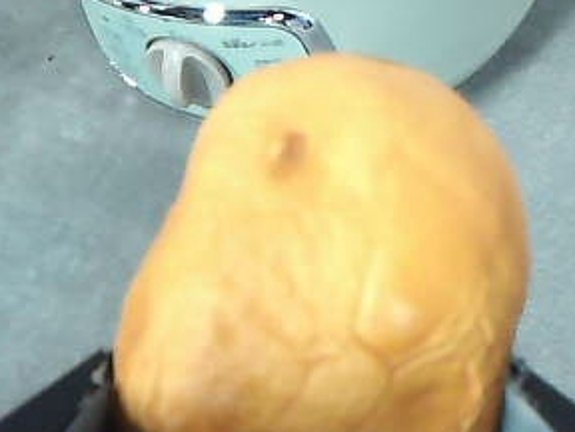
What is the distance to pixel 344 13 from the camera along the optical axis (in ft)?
1.166

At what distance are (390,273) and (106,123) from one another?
41.3 centimetres

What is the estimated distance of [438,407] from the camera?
0.343ft

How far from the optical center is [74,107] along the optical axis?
0.506 m

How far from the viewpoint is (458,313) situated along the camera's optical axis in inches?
4.09

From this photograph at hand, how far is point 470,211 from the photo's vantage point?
0.353 ft

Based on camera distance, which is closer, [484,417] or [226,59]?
[484,417]

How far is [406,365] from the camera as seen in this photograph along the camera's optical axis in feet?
0.336

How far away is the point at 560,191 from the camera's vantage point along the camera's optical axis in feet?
1.356

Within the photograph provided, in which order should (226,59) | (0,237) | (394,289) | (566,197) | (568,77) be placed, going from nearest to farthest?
(394,289)
(226,59)
(566,197)
(568,77)
(0,237)

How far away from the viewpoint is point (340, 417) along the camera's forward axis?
0.334ft

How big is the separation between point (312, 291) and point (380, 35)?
0.283m

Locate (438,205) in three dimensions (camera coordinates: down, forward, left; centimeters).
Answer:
(-0.1, 10.6, -1.8)

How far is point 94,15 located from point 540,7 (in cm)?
22.7

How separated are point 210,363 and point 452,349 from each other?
28 mm

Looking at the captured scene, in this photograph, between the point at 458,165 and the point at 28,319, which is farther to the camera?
the point at 28,319

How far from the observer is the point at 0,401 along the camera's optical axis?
432 mm

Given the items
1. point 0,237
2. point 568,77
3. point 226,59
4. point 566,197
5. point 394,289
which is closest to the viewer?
point 394,289

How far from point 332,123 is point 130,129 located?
39.3 centimetres

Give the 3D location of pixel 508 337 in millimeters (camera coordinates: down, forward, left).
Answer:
(15, 111, -27)

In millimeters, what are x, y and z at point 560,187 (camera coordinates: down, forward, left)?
(-13, 415, -127)

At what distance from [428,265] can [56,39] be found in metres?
0.469

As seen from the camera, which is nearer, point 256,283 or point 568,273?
point 256,283
